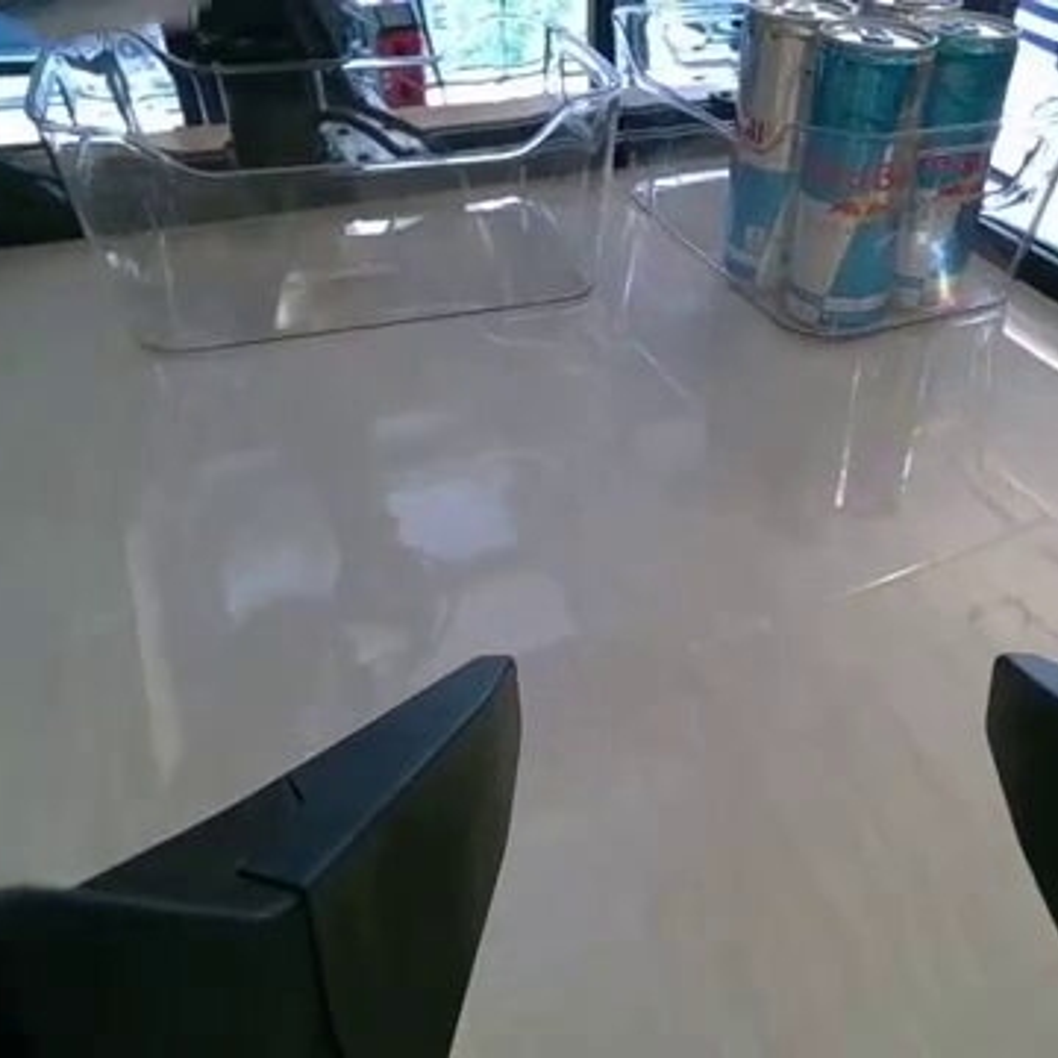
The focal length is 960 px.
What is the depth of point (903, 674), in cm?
31.9
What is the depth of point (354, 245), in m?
0.45
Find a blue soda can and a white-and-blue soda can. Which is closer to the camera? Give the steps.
Blue soda can: pixel (877, 54), depth ≈ 40.6 cm
White-and-blue soda can: pixel (780, 142), depth ≈ 46.4 cm
Compare the depths: 40.6 < 46.4
Closer to the camera: blue soda can
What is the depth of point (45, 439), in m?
0.39
